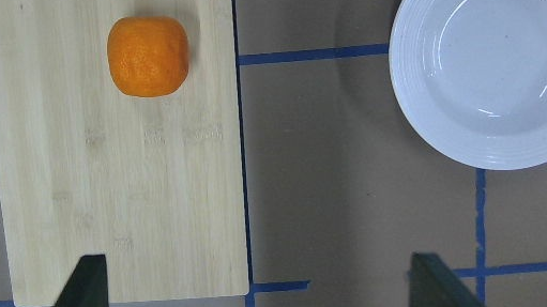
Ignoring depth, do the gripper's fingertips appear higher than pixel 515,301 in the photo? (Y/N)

Y

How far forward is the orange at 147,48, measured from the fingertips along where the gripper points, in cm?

25.1 centimetres

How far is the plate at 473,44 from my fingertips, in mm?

404 millimetres

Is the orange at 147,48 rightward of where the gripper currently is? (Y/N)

N

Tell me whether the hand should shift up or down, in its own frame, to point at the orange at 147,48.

up

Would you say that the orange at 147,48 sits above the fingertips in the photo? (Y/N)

Y

